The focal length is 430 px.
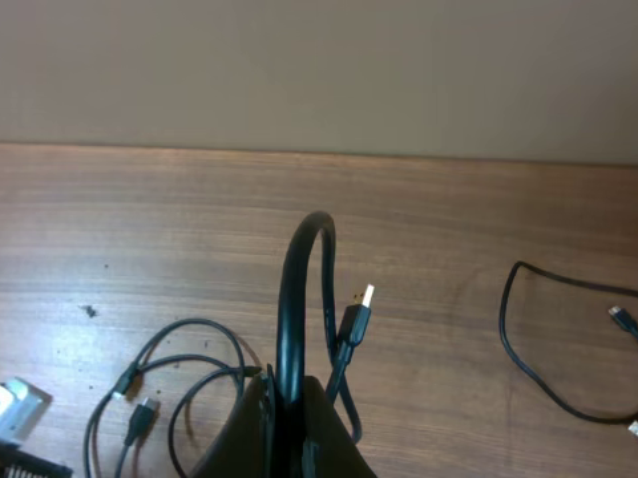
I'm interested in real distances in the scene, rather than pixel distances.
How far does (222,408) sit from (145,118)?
40.1 cm

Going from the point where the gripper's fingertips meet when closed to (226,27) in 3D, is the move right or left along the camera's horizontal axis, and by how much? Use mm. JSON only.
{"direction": "left", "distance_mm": 92}

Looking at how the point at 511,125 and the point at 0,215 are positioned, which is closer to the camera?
the point at 511,125

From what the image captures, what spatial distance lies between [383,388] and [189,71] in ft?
1.424

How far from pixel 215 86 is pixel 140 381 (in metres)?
0.368

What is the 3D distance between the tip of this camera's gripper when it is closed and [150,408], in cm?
43.9

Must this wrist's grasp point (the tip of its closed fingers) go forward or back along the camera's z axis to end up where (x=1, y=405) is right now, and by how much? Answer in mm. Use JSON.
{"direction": "forward", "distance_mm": 200}

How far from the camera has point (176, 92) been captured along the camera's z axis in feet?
1.778

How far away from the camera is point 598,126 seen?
0.545m

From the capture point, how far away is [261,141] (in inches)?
24.29

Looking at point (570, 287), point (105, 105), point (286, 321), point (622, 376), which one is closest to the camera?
point (286, 321)

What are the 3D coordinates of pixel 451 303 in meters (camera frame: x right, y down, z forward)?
(0.155, 0.076, 0.523)

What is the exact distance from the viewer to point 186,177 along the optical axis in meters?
0.614

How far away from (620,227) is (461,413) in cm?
31.2

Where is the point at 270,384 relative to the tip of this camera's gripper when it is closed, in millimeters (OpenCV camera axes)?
(-2, -6, -10)

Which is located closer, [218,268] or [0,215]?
[218,268]

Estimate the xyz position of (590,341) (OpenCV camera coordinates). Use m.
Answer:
(0.301, 0.114, 0.499)

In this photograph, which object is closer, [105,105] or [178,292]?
[178,292]

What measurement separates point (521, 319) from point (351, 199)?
25.0cm

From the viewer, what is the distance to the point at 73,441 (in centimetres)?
45.9

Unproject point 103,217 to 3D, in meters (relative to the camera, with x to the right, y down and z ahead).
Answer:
(-0.307, -0.031, 0.588)

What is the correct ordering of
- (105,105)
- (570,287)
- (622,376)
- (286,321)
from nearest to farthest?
1. (286,321)
2. (622,376)
3. (570,287)
4. (105,105)

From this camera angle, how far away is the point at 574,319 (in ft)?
1.677

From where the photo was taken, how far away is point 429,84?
50.5cm

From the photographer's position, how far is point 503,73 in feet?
1.592

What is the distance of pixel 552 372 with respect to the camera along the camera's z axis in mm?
486

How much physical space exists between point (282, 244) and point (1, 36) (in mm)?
418
